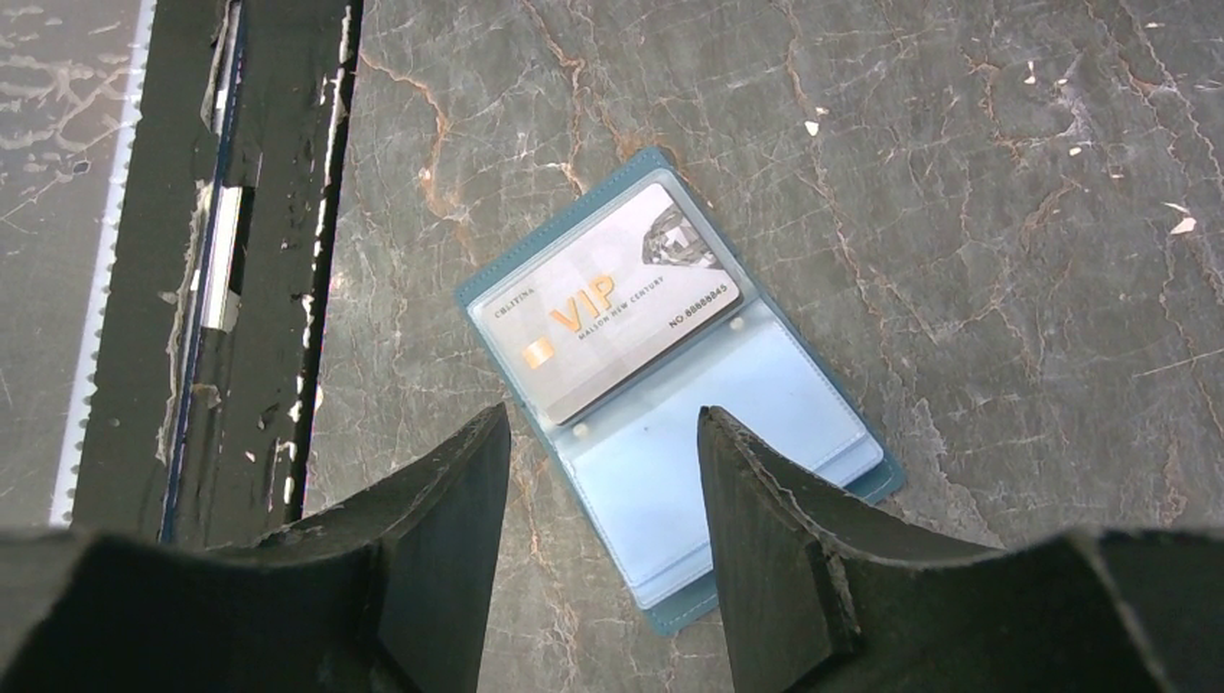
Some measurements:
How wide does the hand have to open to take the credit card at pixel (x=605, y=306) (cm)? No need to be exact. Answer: 6 cm
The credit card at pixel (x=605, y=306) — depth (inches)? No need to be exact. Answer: 9 in
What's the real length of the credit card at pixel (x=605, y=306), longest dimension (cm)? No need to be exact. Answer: 9 cm
